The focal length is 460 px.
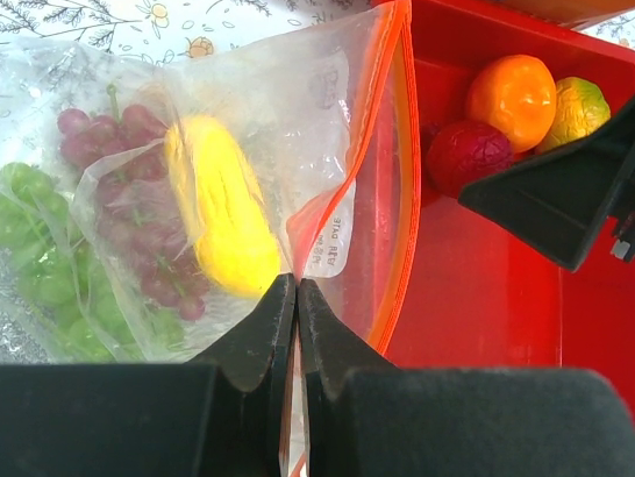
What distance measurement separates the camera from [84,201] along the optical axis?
28.6cm

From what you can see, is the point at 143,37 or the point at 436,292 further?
the point at 436,292

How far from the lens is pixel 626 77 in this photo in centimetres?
43.3

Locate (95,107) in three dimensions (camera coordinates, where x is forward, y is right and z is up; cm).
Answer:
(30.1, -15.0, 8.9)

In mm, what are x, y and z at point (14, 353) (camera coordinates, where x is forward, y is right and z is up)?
(279, -191, -72)

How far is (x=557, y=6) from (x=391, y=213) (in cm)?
24.6

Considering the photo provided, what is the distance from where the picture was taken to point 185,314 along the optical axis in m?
0.292

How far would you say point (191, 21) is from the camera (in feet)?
1.081

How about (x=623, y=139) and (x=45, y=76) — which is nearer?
(x=623, y=139)

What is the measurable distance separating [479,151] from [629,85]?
204 millimetres

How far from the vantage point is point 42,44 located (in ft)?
0.945

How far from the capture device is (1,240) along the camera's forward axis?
0.276m

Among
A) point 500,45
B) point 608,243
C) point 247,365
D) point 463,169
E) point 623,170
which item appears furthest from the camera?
point 608,243

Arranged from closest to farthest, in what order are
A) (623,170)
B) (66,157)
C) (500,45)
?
(623,170)
(66,157)
(500,45)

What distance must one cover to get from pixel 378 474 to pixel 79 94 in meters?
0.333

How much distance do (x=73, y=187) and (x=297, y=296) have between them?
0.227 metres

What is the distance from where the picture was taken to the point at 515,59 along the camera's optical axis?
392 millimetres

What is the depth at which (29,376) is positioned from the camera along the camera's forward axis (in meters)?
0.032

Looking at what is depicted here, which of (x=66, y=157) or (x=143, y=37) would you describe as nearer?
(x=66, y=157)

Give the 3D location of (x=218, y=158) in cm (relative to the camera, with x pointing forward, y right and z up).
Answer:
(27.0, -6.0, 4.8)

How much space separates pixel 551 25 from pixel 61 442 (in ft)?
1.506

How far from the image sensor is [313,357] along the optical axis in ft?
0.273

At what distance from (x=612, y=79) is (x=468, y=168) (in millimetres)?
211
